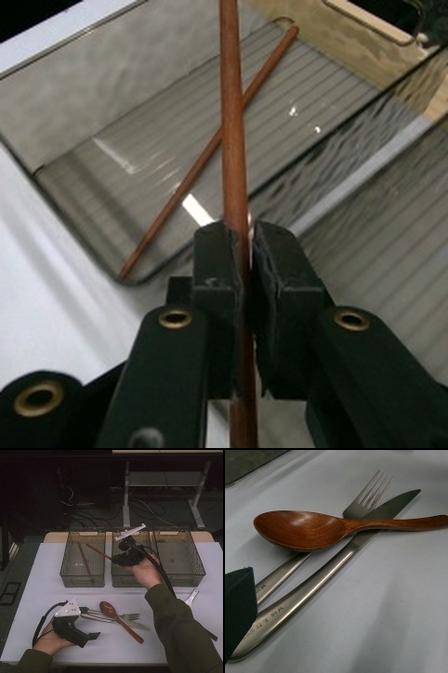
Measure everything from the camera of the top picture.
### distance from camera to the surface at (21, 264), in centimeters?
Roughly 24.5 centimeters.

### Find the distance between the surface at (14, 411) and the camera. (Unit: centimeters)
5.1 centimeters.

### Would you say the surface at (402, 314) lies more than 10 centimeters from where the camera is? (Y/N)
Y.

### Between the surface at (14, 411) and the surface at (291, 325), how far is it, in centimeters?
My estimate is 4.6 centimeters.

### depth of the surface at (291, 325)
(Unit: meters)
I'd estimate 0.073 meters.

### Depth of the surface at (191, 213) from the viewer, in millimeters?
Maybe 261 millimeters.

